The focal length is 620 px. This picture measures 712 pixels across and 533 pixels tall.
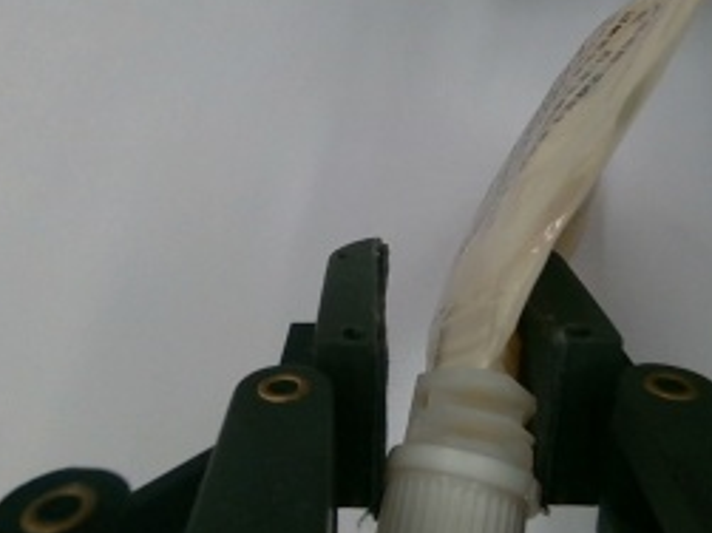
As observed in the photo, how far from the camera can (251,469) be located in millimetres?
61

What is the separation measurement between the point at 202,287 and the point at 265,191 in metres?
0.05

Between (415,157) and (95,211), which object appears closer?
(415,157)

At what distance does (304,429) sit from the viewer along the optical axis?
2.64 inches

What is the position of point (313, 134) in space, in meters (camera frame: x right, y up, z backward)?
(-0.018, 0.056, -0.261)

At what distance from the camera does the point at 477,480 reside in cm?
7.2

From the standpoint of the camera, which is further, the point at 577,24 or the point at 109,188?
the point at 109,188

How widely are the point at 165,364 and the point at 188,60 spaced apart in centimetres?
14.7

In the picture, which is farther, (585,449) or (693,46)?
(693,46)

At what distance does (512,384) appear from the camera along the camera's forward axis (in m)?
0.08

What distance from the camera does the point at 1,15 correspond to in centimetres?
34.6

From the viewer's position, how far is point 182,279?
0.25m

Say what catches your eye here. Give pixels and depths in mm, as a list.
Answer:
- ribbed white cap (452,523): 70 mm

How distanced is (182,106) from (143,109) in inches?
0.83

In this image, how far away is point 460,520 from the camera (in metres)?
0.07

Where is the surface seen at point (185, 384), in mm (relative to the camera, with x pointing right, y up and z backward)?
(-64, -45, -236)

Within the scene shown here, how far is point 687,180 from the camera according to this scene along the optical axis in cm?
21.1

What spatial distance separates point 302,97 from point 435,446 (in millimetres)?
219
